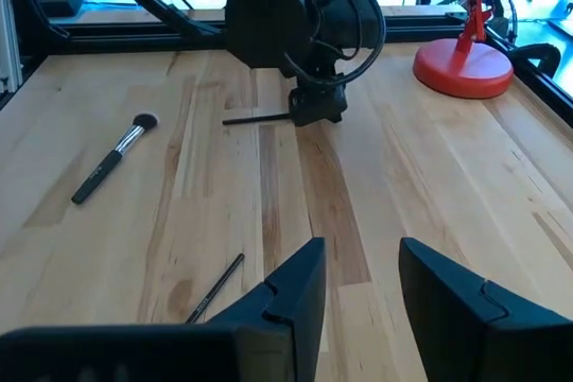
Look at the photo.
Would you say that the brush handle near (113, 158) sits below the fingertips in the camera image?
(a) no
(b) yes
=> (a) no
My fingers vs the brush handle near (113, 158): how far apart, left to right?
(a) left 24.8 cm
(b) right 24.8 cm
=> (a) left 24.8 cm
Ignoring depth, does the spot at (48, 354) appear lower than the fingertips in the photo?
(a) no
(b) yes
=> (b) yes
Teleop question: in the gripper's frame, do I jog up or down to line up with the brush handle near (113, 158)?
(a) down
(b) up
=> (a) down
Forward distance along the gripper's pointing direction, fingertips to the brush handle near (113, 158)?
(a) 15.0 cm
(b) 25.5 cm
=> (b) 25.5 cm
